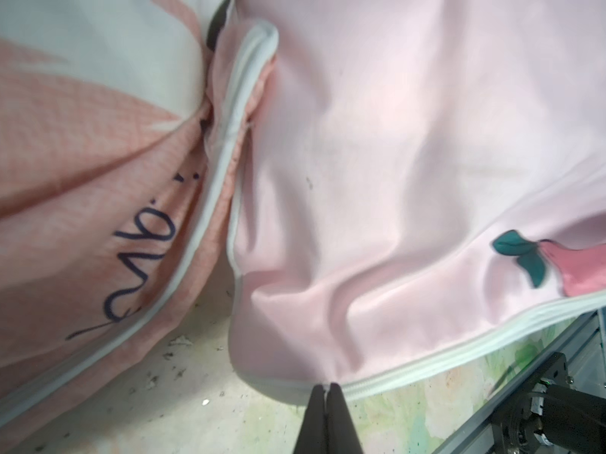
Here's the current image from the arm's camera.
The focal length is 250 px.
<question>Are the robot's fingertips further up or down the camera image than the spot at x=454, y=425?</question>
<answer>Up.</answer>
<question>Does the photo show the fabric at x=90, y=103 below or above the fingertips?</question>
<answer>Above.</answer>
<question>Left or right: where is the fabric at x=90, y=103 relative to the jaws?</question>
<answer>Left.</answer>
